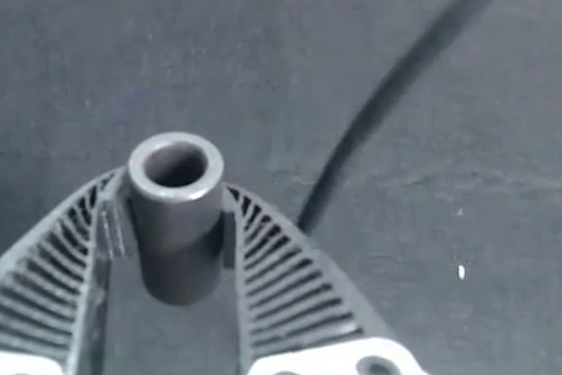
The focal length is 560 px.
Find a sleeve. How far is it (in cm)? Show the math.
Pixel: (173, 228)
Edges: (132, 219), (223, 217)
Size in pixels = sqrt((223 - 132)^2 + (219 - 217)^2) = 91 px
Real size: about 1.9 cm
Distance from the camera = focal length * real size / size in pixels = 560 * 1.9 / 91 = 11.7 cm
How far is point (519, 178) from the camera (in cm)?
25.6
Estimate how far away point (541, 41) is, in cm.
32.0
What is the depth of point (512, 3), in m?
0.34
